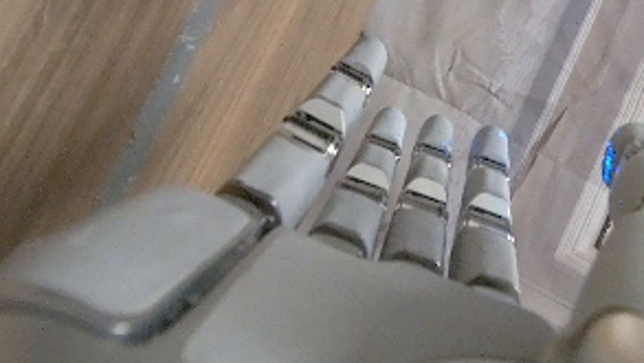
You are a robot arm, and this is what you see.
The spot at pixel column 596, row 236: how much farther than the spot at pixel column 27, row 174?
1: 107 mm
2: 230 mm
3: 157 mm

2: 230 mm

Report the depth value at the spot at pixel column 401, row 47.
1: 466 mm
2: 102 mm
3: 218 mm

1: 466 mm

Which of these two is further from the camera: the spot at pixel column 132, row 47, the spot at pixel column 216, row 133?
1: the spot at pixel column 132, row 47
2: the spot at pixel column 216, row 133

2: the spot at pixel column 216, row 133

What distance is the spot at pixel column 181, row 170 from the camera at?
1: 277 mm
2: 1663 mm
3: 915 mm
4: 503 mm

1: 277 mm

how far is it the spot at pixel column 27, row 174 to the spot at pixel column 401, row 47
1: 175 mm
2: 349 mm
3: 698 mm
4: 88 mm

2: 349 mm

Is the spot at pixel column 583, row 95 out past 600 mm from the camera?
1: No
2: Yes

1: No

